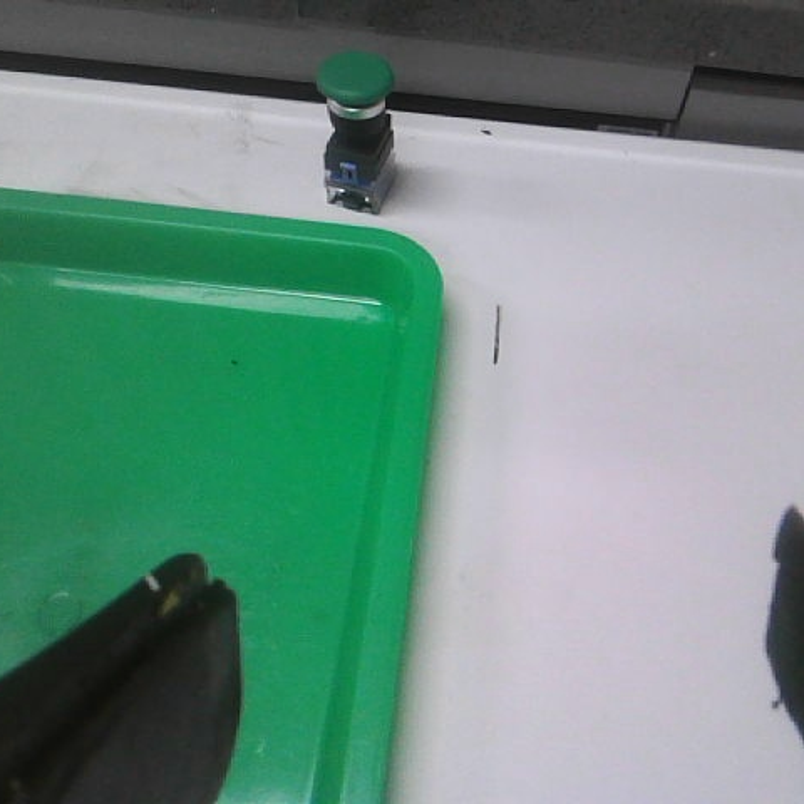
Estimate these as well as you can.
For alignment with the green button, what lateral step should the arm take? A rough figure will do.
67 millimetres to the left

For alignment with the green tray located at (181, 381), what lateral step should the arm take? A rough figure will do.
142 millimetres to the left

How far should I advance the hand so its fingertips are level with the green tray? A rough figure will do.
~257 millimetres

how far away is the green button from the camera in this shot
A rough figure will do.
~406 millimetres

